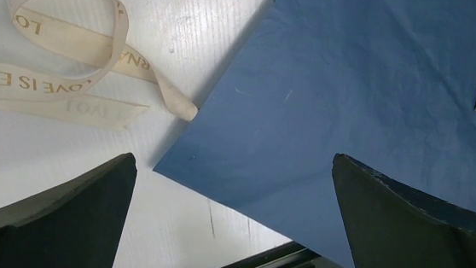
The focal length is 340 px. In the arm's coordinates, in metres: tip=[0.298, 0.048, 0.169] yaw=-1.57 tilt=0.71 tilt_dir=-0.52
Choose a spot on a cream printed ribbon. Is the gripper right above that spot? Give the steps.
Cream printed ribbon: at (4, 87)
Going straight down, the gripper lands at: (168, 101)
Error right in the picture ≈ -0.106 m
Error up in the picture ≈ 0.021 m
Picture right, in the arm's axes = (cos(yaw), sin(yaw)) = (cos(-1.57), sin(-1.57)) = (0.001, -1.000)
Picture up, in the arm's axes = (-sin(yaw), cos(yaw)) = (1.000, 0.001)
Move = error right × picture right + error up × picture up = -0.106 × (0.001, -1.000) + 0.021 × (1.000, 0.001) = (0.021, 0.106) m
New position = tip + move = (0.298, 0.048) + (0.021, 0.106) = (0.319, 0.154) m
Distance to move = √(0.021² + 0.106²) = 0.108 m
Lined up (within 0.02 m)? 0.108 ≥ 0.02, so no
